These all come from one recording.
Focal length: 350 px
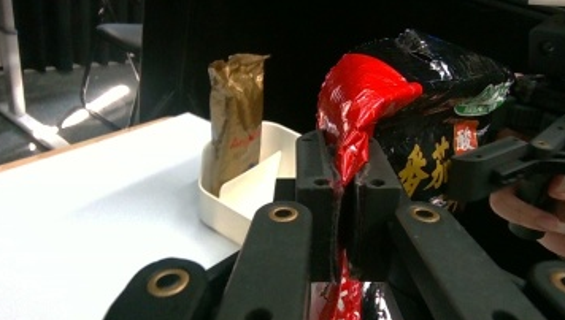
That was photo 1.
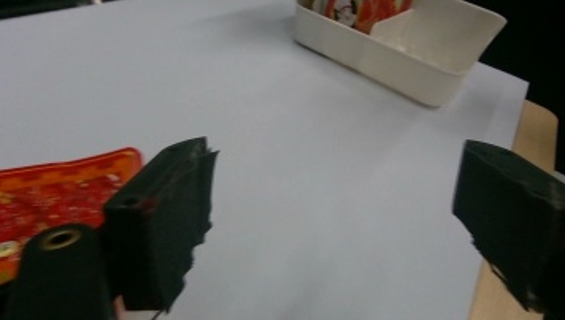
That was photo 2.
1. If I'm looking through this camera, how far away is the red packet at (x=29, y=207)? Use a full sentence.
From the viewpoint of this photo, the red packet at (x=29, y=207) is 8 in away.
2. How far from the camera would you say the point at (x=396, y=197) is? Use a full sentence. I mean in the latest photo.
Looking through the camera, the point at (x=396, y=197) is about 11 in away.
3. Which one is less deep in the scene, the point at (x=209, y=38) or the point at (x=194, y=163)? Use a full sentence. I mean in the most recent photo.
Out of the point at (x=209, y=38) and the point at (x=194, y=163), closest to the camera is the point at (x=194, y=163).
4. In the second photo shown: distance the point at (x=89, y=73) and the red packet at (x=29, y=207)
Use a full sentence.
The point at (x=89, y=73) and the red packet at (x=29, y=207) are 7 in apart.
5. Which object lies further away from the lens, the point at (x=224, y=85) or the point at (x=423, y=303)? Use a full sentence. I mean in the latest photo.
Between the point at (x=224, y=85) and the point at (x=423, y=303), the greater distance from the camera belongs to the point at (x=224, y=85).
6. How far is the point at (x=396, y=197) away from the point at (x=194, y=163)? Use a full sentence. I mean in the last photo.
The point at (x=396, y=197) and the point at (x=194, y=163) sit about 9 in from each other.
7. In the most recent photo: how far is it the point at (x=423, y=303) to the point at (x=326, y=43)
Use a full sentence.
The actual distance between the point at (x=423, y=303) and the point at (x=326, y=43) is close to 12 in.
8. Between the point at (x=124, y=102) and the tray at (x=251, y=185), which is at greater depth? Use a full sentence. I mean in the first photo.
Comparing the tray at (x=251, y=185) and the point at (x=124, y=102), the more distant object is the point at (x=124, y=102).
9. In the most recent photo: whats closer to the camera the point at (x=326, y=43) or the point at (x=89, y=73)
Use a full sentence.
Of the point at (x=326, y=43) and the point at (x=89, y=73), the lower depth value goes to the point at (x=89, y=73).
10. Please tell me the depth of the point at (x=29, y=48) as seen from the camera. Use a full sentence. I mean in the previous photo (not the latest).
The point at (x=29, y=48) is at a depth of 79 in.
